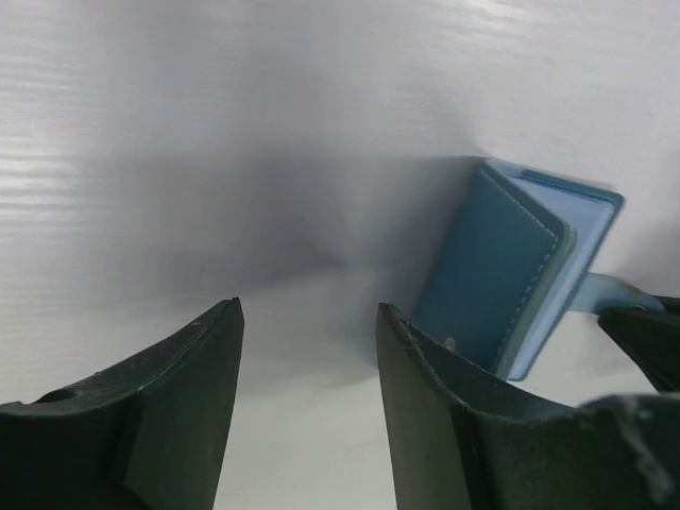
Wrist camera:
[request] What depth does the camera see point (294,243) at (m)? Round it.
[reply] Around 0.17 m.
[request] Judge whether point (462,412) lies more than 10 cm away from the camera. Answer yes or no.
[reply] no
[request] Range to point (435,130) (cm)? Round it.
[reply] It's about 16 cm away.
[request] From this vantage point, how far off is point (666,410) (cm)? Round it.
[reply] Looks like 3 cm.
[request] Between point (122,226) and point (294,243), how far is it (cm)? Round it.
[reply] Somewhere around 6 cm.
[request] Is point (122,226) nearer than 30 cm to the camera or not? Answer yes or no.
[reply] yes
